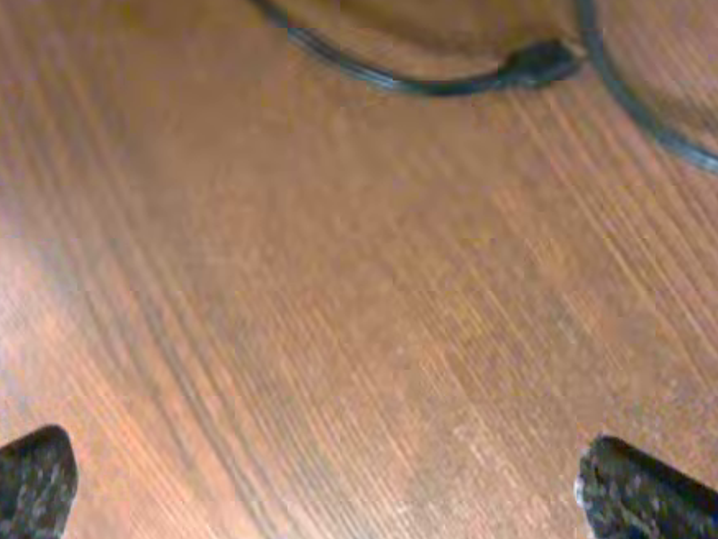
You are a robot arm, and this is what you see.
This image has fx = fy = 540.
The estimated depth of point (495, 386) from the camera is 0.200 m.
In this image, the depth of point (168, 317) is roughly 0.196 m.
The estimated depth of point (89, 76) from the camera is 0.196 m.
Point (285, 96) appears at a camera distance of 0.199 m.
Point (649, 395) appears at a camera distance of 0.202 m.
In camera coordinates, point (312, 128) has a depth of 0.199 m.
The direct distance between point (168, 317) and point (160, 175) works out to 0.053 m.
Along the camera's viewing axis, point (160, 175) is 0.197 m out.
